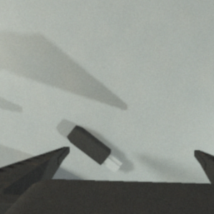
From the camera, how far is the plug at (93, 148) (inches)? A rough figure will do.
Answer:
Roughly 7 in.
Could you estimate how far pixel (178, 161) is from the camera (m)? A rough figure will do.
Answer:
Roughly 0.20 m.
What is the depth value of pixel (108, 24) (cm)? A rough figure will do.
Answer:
Roughly 19 cm.
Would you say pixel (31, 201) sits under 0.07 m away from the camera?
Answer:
Yes.
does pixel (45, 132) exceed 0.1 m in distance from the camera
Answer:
Yes.
